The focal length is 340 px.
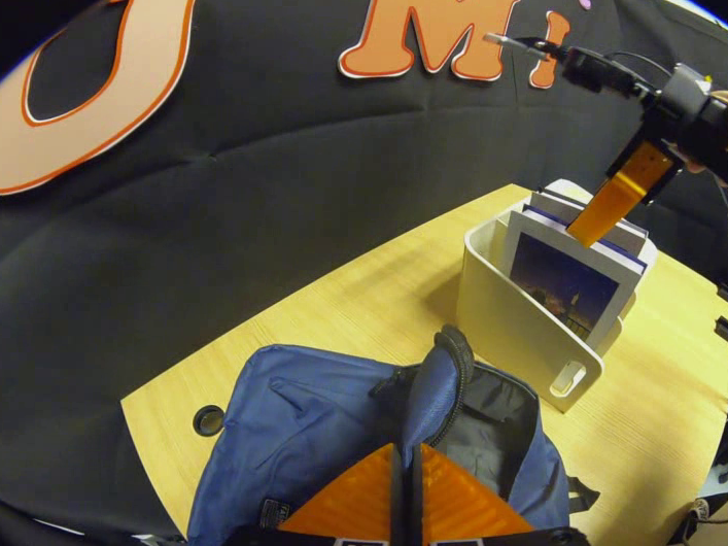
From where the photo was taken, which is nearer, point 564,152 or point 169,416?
point 169,416

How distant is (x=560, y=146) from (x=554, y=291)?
93.2 centimetres

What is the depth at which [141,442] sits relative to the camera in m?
0.37

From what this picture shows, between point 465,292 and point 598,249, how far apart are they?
195 millimetres

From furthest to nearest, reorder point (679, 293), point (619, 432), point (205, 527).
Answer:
1. point (679, 293)
2. point (619, 432)
3. point (205, 527)

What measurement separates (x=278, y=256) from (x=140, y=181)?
10.32 inches

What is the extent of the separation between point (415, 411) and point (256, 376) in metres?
0.25

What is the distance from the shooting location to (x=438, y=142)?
570 millimetres

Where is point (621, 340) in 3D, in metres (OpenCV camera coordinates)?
(0.456, 0.120, 0.443)

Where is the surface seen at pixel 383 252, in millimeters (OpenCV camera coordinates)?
(40, -48, 679)

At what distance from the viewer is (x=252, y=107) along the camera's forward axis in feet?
1.04

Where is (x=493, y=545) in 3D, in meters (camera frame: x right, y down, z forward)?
(0.030, 0.074, 0.049)

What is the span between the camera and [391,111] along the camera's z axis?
1.464 feet

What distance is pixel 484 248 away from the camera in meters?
0.44

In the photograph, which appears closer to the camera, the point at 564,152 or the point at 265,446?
the point at 265,446

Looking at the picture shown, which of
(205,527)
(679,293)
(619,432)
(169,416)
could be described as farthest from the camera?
(679,293)

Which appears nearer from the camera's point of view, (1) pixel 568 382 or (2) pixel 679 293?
(1) pixel 568 382

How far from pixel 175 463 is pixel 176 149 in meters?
0.47

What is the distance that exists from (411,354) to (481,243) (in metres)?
0.21

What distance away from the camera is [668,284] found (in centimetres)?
53.9

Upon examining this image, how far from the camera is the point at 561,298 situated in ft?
1.10

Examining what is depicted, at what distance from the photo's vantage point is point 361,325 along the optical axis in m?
0.53

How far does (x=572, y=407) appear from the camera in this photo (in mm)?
364
